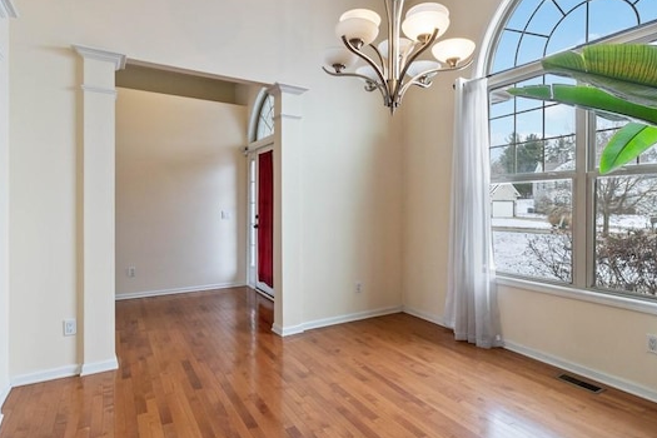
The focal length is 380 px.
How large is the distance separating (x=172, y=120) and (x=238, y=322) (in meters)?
3.26

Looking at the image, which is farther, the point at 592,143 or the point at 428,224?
the point at 428,224

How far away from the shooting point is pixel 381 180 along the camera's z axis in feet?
14.8

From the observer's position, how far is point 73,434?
7.46ft

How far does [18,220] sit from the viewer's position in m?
2.82

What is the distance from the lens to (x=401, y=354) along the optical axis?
11.1 feet

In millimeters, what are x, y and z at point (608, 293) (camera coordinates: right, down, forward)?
(2129, 563, 2775)

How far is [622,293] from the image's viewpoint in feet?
8.88

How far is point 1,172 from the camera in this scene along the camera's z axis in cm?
258

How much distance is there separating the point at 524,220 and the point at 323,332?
2272 mm

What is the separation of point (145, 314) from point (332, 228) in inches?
98.6

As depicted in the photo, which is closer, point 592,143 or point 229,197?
point 592,143

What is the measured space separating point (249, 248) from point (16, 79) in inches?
151

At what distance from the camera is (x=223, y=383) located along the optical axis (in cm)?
285

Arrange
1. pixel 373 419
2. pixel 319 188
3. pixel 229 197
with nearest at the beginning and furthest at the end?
pixel 373 419 < pixel 319 188 < pixel 229 197

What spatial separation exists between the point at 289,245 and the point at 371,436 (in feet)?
6.87

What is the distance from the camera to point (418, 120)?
4380 mm

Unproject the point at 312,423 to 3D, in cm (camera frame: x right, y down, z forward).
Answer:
(-9, 124, 232)

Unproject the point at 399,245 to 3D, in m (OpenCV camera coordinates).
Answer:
(0.90, 0.33, 4.67)

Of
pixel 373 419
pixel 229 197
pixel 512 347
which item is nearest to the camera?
pixel 373 419

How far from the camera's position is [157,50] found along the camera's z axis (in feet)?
10.7

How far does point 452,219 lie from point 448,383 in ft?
5.23

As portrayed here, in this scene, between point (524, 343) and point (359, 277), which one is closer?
point (524, 343)
